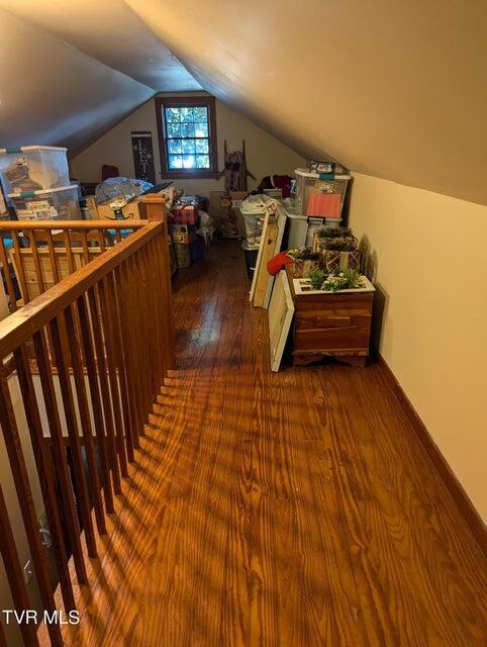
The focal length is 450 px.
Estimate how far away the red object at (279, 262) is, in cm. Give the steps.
Edge pixels: (267, 271), (290, 255)
Physical size ≈ 21.7 cm
Apparent size = sqrt((290 - 267)^2 + (271 - 255)^2) = 28 px
Distance = focal length * physical size / apparent size = 450 * 21.7 / 28 = 348.8 cm
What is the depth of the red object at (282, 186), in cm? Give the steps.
Edge pixels: (283, 174), (283, 198)
Physical size ≈ 31.7 cm
Apparent size = 198 - 174 = 24 px
Distance = focal length * physical size / apparent size = 450 * 31.7 / 24 = 594.4 cm
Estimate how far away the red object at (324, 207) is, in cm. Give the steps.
Edge pixels: (307, 205), (341, 205)
Physical size ≈ 27.9 cm
Apparent size = 341 - 307 = 34 px
Distance = focal length * physical size / apparent size = 450 * 27.9 / 34 = 369.3 cm
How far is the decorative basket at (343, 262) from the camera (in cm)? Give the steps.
Edge pixels: (320, 261), (360, 261)
Physical size ≈ 25.6 cm
Apparent size = 360 - 320 = 40 px
Distance = focal length * physical size / apparent size = 450 * 25.6 / 40 = 288.0 cm
